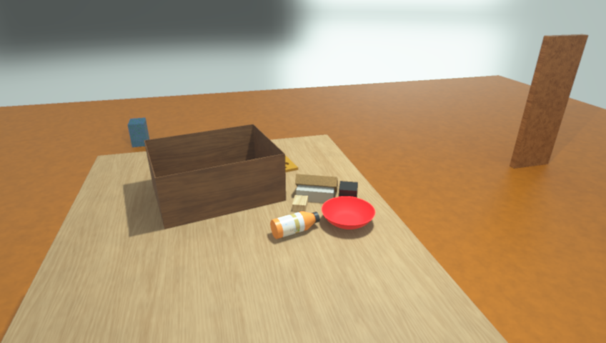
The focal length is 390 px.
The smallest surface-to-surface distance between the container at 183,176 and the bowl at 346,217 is 0.136 m.
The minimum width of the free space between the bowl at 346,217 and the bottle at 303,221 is 0.011 m.
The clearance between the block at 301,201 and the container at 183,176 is 0.028 m.
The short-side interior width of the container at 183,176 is 0.279 m.
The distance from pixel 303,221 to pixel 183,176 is 0.335 m.
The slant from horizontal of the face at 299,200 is 0°.
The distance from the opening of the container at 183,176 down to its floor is 0.155 m.
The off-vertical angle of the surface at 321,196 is 1°.
